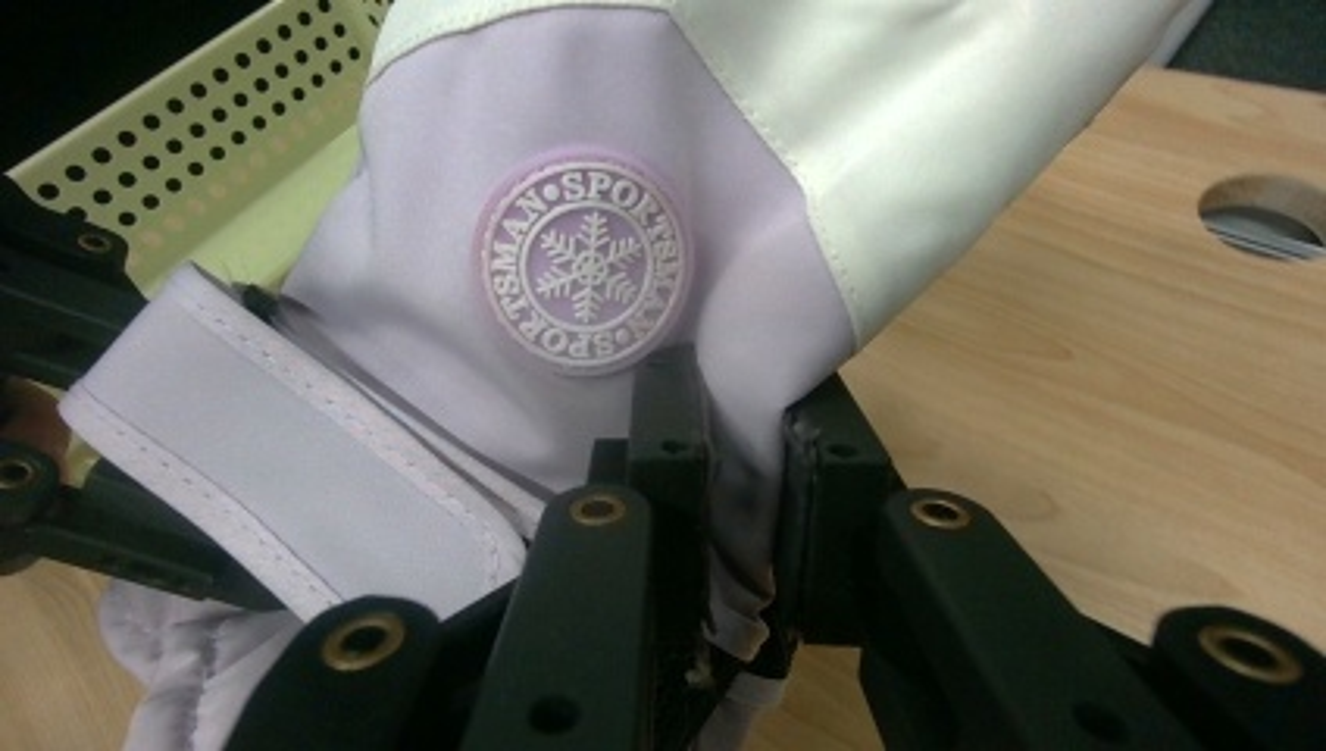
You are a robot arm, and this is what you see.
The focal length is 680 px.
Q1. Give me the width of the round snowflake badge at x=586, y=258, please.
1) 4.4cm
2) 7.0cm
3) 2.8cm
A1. 3)

